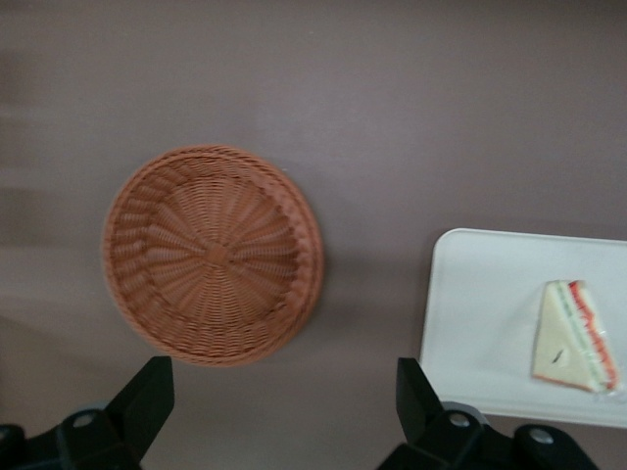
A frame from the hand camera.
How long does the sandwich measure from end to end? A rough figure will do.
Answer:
15 cm.
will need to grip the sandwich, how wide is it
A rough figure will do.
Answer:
9 cm.
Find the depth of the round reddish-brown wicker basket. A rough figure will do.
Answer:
53 cm.
